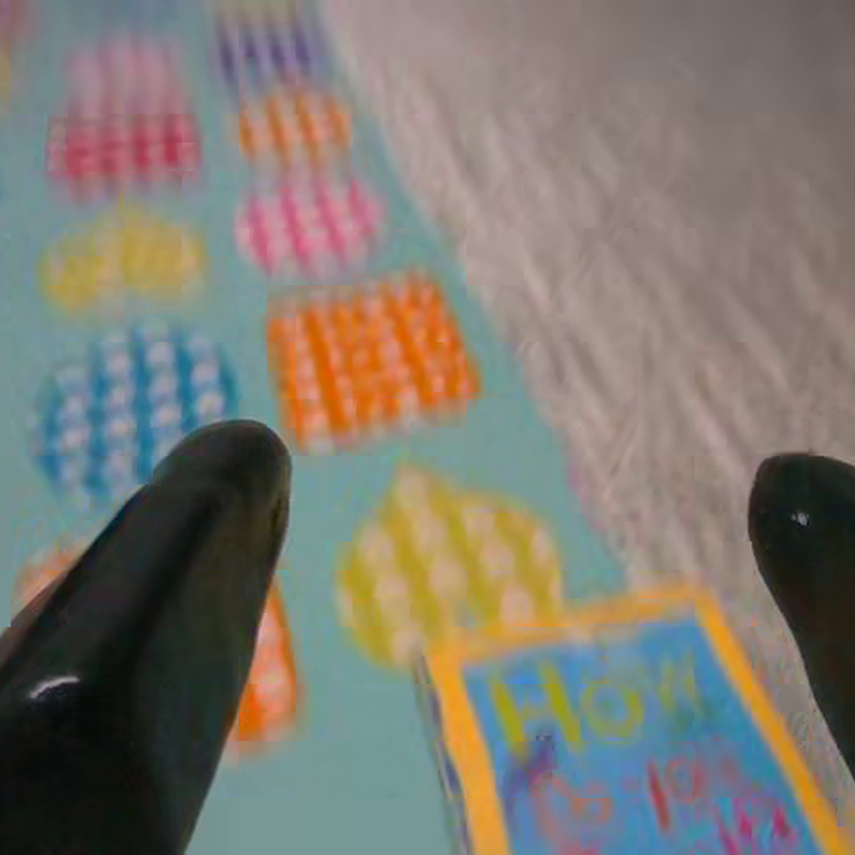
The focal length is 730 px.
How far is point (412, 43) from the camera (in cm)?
80.4
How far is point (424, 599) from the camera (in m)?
0.38
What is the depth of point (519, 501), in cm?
41.6
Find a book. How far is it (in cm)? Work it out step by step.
Location: (645, 747)
Edges: (439, 719), (781, 719)
Size in the image = 781 - 439 = 342 px
Physical size ~ 15.8 cm
Distance = focal length * physical size / size in the image = 730 * 15.8 / 342 = 33.7 cm
